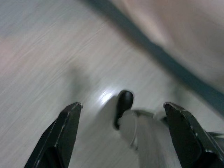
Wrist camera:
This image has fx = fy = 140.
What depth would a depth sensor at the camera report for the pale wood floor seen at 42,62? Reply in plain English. Around 26.8 in.
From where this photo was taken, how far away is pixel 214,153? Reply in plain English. That's 2.5 in.
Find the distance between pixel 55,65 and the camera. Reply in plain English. Maybe 26.9 in.
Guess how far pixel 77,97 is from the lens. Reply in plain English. Roughly 26.7 in from the viewpoint.
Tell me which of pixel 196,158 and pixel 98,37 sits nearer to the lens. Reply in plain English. That's pixel 196,158.
